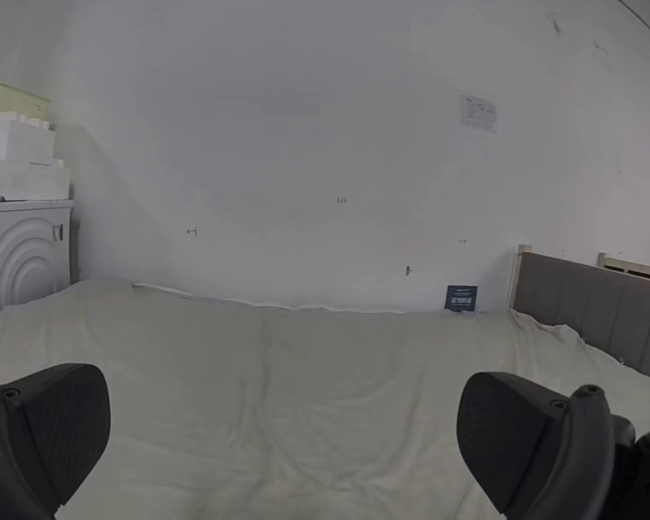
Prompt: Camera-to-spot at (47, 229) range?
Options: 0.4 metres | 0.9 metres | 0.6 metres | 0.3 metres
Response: 0.9 metres

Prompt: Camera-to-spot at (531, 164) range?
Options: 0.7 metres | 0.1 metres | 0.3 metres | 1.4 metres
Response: 1.4 metres

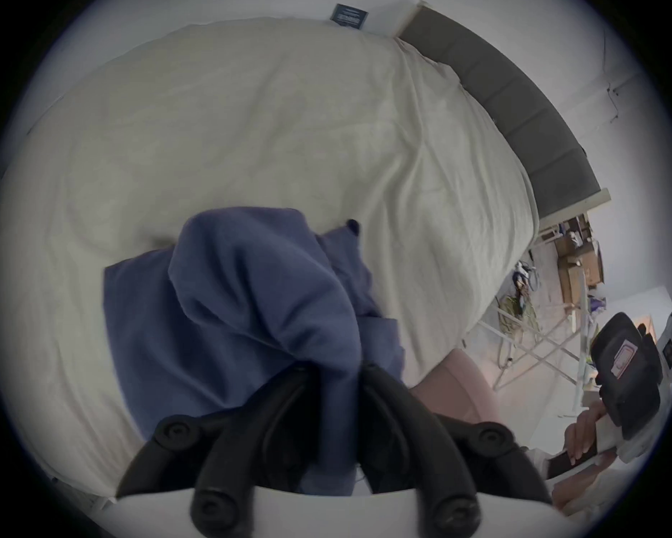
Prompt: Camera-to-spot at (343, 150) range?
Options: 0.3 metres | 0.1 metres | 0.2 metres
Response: 0.2 metres

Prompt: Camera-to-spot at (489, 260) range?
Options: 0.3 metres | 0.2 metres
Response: 0.3 metres

